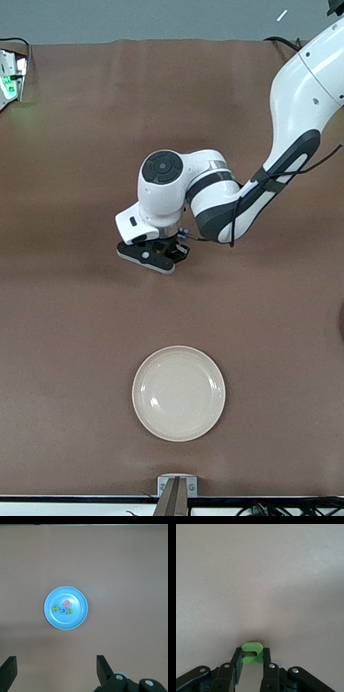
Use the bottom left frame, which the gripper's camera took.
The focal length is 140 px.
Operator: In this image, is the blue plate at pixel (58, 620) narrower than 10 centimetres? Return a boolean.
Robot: False
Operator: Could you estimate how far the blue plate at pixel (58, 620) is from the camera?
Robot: 63.3 centimetres.
